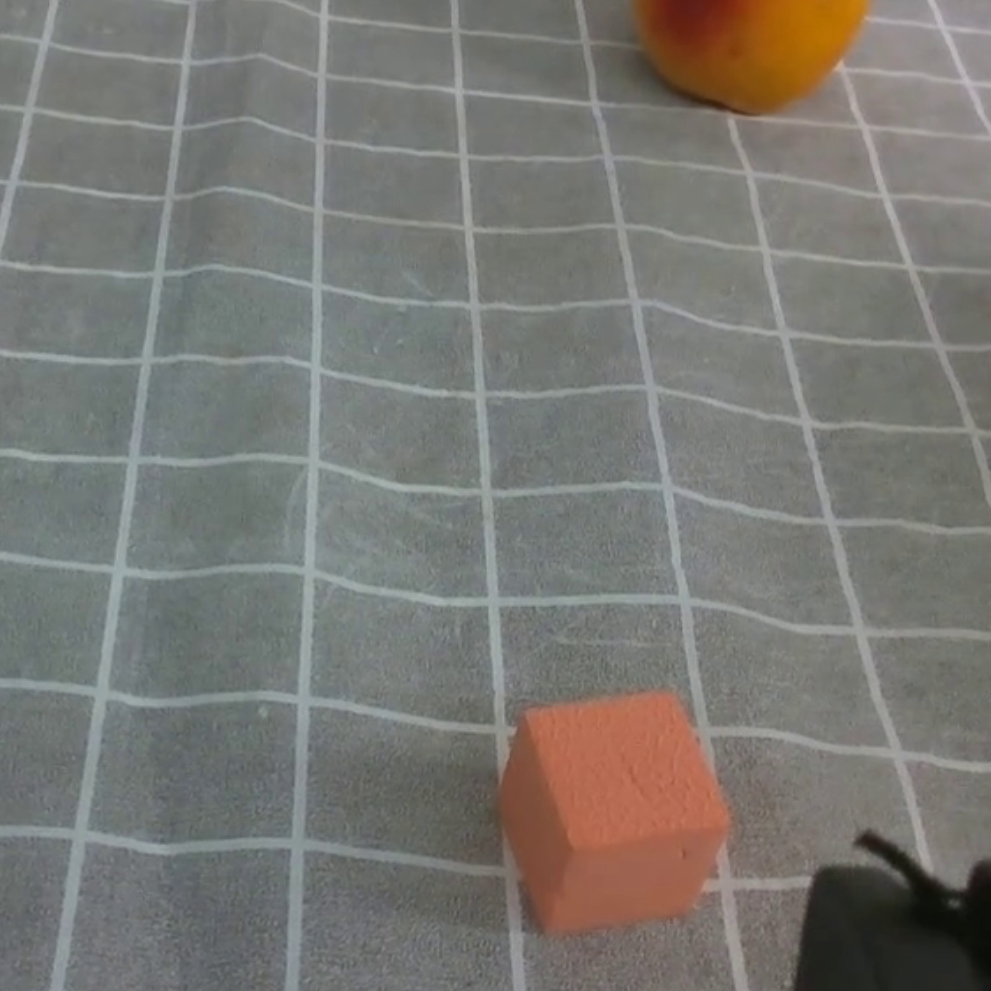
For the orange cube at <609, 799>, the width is 0.048 m.
